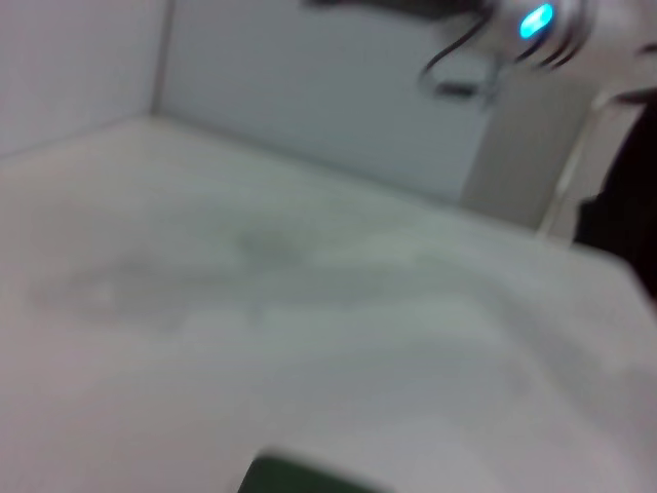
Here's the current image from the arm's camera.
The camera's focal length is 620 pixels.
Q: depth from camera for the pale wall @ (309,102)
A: Around 724 mm
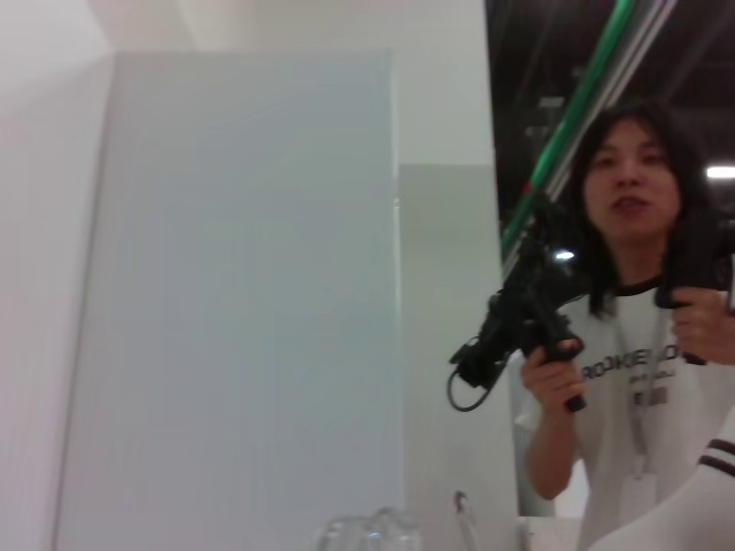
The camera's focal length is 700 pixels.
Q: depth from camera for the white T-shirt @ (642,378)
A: Around 989 mm
